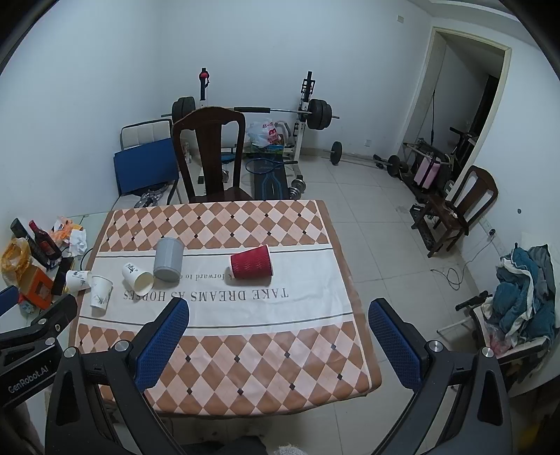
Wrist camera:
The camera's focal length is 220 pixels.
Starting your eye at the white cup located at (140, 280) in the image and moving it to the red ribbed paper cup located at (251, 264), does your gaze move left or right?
Right
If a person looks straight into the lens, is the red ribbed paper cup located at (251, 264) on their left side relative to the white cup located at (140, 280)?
Yes
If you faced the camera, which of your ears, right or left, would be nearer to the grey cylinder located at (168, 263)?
Right
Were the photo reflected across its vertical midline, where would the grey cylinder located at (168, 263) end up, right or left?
Right
